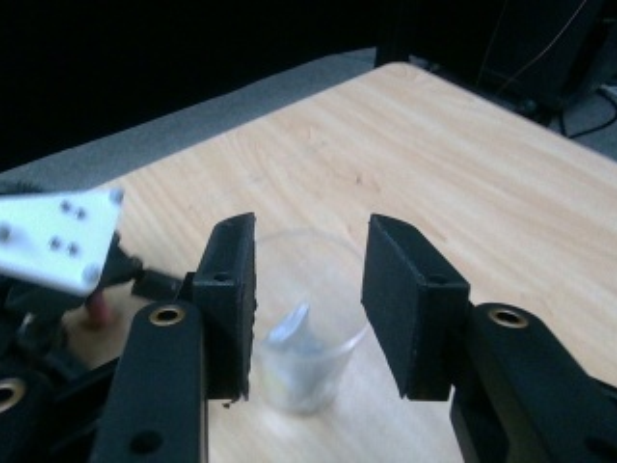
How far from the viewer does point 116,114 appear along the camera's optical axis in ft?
4.210

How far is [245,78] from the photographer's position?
150.9 cm

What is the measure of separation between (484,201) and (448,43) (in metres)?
1.245

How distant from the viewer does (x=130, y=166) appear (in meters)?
1.257

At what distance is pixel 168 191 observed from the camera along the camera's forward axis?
0.371 metres

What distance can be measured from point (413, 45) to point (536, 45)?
36.8 centimetres

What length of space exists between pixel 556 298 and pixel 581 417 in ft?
0.941

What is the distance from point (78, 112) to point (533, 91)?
1.418 meters

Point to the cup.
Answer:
[305,323]

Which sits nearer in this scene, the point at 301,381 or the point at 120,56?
the point at 301,381

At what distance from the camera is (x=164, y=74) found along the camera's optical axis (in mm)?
1304

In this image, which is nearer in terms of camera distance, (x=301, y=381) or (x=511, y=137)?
(x=301, y=381)

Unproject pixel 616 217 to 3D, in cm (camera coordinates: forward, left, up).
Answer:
(35.7, -24.4, 1.2)

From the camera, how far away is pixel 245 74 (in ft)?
4.927

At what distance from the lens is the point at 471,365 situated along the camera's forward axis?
0.232ft

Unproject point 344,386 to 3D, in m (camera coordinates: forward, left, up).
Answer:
(0.256, -0.021, -0.094)

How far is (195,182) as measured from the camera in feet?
1.251

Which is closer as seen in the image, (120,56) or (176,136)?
(120,56)
